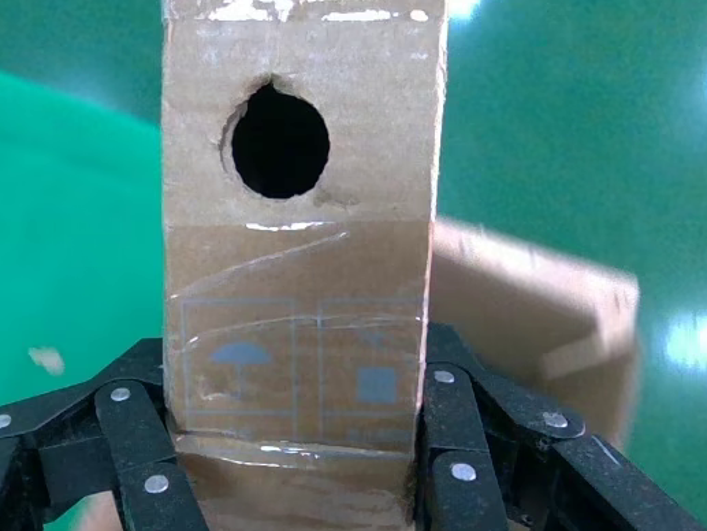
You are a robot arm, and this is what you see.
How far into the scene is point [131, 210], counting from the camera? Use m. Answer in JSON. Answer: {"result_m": 0.55}
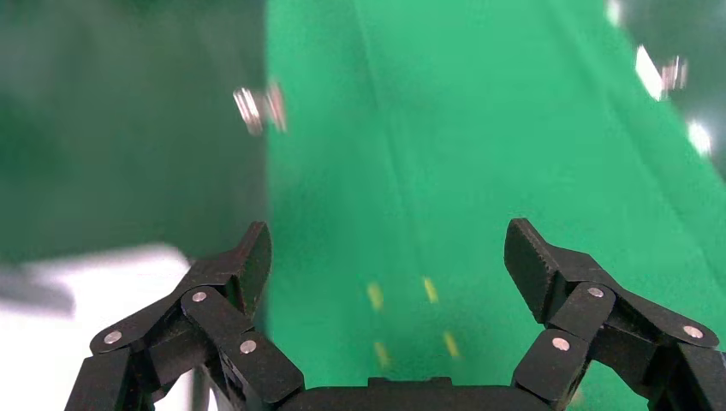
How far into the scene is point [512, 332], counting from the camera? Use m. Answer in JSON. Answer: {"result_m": 0.37}
